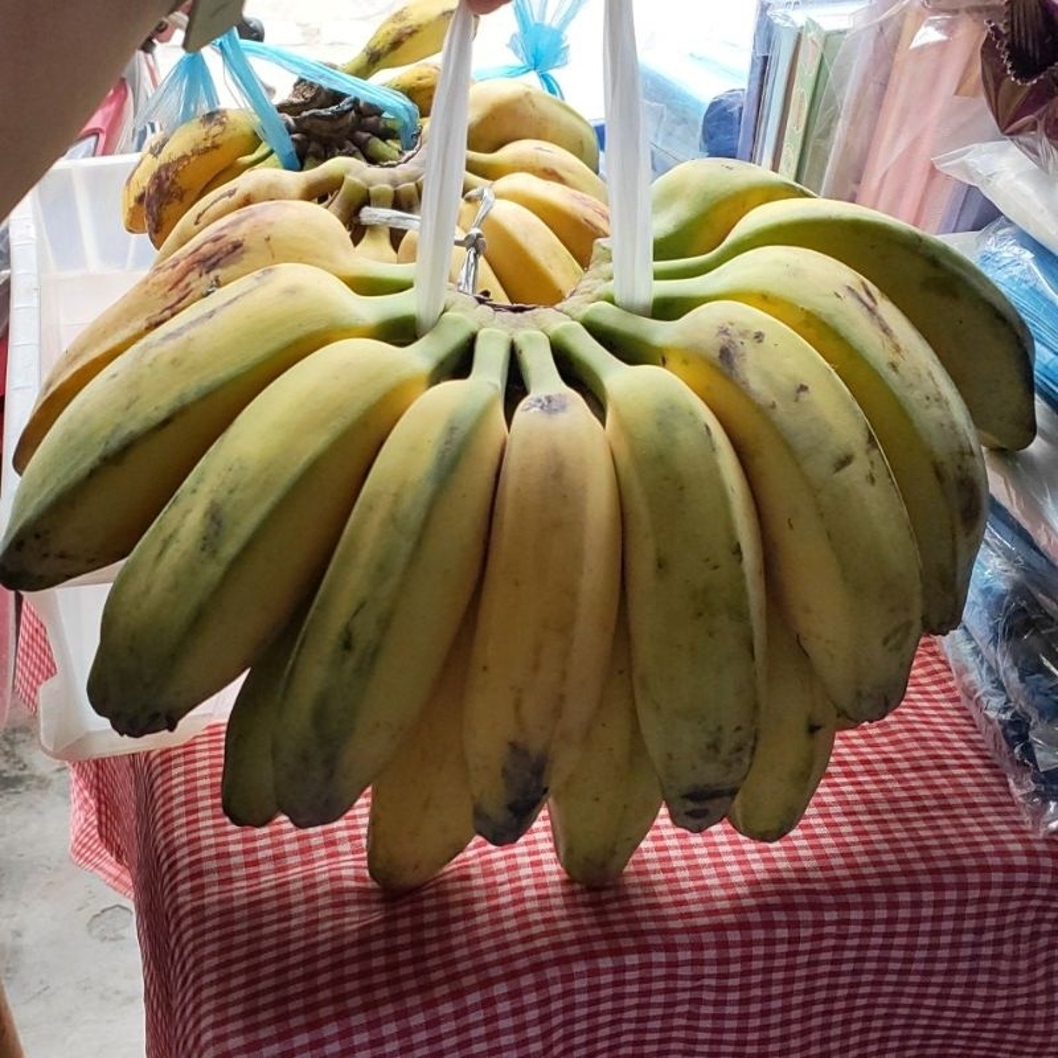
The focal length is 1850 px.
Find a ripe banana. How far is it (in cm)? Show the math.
Position in the image: (681, 578)
Edges: (646, 368), (721, 816)
Apparent size = √((721 - 646)² + (816 - 368)²) = 454 px
True size ≈ 14.4 cm
Depth = focal length · true size / apparent size = 1850 · 14.4 / 454 = 58.7 cm
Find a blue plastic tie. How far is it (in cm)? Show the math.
Position in the image: (257, 99)
Edges: (224, 35), (295, 169)
Apparent size = √((295 - 224)² + (169 - 35)²) = 152 px
True size ≈ 6.2 cm
Depth = focal length · true size / apparent size = 1850 · 6.2 / 152 = 75.5 cm
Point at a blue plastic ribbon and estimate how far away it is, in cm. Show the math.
Position in the image: (344, 86)
Edges: (242, 41), (418, 122)
Apparent size = √((418 - 242)² + (122 - 41)²) = 194 px
True size ≈ 8.1 cm
Depth = focal length · true size / apparent size = 1850 · 8.1 / 194 = 77.2 cm
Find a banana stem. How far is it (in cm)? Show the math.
Position in the image: (626, 332)
Edges: (582, 312), (664, 353)
Apparent size = √((664 - 582)² + (353 - 312)²) = 92 px
True size ≈ 3.1 cm
Depth = focal length · true size / apparent size = 1850 · 3.1 / 92 = 62.3 cm
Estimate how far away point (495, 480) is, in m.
0.594
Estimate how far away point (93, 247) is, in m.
1.001
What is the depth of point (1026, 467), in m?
0.746
